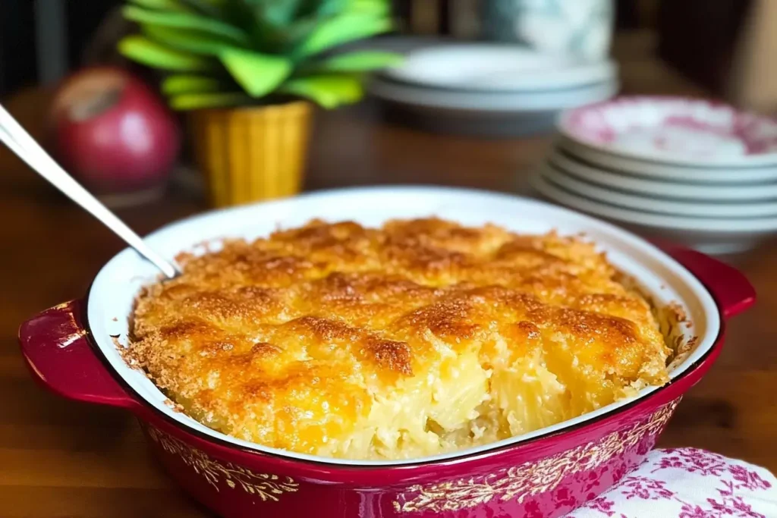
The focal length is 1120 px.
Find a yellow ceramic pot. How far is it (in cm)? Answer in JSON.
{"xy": [252, 151], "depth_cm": 79.3}
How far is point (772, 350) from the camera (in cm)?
67.1
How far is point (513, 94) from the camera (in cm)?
100.4
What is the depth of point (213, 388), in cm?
55.0
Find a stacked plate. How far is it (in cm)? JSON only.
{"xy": [492, 87], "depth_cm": 99.7}
